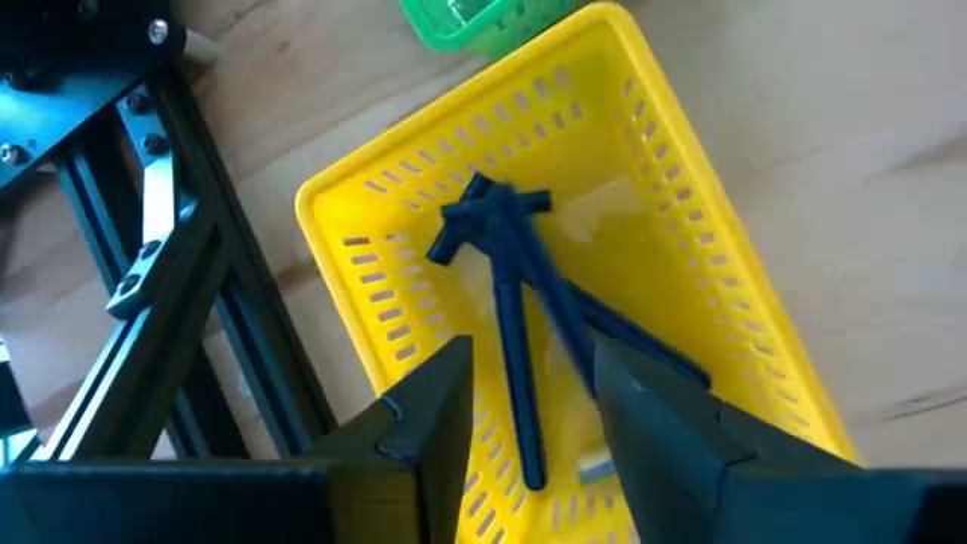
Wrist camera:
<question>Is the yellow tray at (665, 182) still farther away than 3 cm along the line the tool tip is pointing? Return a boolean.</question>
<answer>True</answer>
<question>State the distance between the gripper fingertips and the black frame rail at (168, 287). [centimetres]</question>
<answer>14.9 cm.</answer>
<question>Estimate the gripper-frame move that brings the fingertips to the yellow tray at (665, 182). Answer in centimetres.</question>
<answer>Right: 4.7 cm / up: 3.0 cm / forward: 6.1 cm.</answer>
